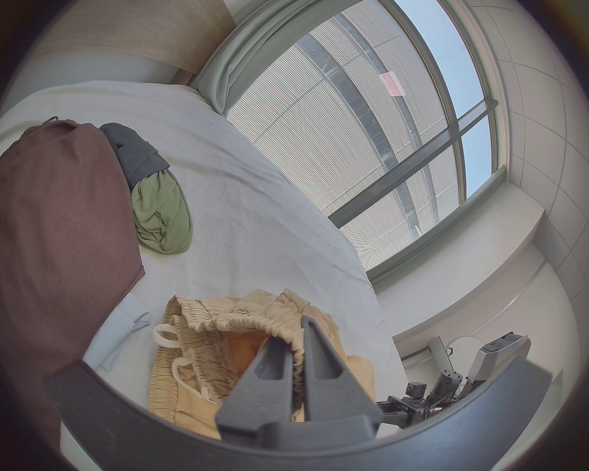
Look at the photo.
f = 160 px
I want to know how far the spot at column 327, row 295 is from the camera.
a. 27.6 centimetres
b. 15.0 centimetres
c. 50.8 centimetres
c
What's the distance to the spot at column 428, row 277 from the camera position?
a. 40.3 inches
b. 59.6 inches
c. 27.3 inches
b
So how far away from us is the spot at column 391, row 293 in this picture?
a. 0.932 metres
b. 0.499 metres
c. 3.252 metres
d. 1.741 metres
d
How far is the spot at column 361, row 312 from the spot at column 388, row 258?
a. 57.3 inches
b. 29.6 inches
a
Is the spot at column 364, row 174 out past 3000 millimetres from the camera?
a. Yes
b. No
b
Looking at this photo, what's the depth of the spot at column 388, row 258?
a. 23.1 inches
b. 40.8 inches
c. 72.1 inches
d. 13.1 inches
c
